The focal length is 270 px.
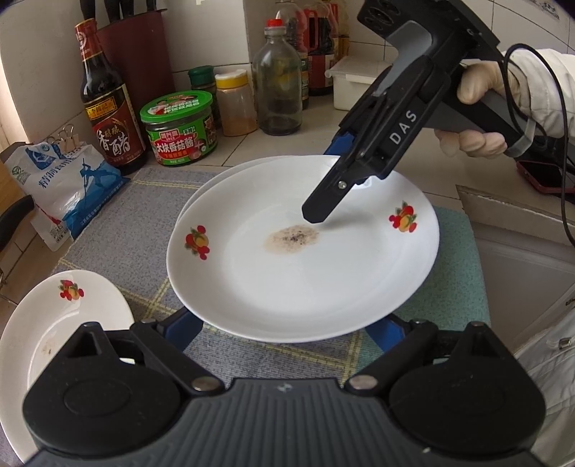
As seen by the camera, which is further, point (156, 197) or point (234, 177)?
point (156, 197)

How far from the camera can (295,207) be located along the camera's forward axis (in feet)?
0.715

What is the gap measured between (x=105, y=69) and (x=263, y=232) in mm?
313

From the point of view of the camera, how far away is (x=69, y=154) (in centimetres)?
25.9

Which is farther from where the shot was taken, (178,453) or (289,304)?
(289,304)

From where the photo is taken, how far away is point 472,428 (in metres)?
0.036

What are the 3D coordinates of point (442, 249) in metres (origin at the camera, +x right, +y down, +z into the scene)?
(0.146, 0.006, 0.218)

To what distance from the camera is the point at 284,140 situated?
14.41 inches

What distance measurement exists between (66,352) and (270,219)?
171mm

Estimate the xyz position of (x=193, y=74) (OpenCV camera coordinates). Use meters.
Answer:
(-0.137, -0.253, 0.332)

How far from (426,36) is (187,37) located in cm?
38.6

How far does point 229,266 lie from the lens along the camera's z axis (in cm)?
17.8

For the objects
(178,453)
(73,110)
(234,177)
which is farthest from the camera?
(73,110)

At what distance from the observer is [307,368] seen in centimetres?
16.1

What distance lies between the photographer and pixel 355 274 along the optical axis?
0.167 meters

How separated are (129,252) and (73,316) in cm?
8.8

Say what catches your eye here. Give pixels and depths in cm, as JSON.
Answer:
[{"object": "salt bag", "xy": [68, 179], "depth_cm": 24.4}, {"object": "grey mat", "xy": [119, 230], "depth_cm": 25.9}, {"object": "vinegar bottle", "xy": [108, 107], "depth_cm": 26.2}, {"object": "brown stain", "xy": [293, 239], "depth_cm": 19.5}, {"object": "green-lidded jar", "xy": [180, 129], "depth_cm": 29.9}]

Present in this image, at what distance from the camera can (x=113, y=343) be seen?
0.080 m
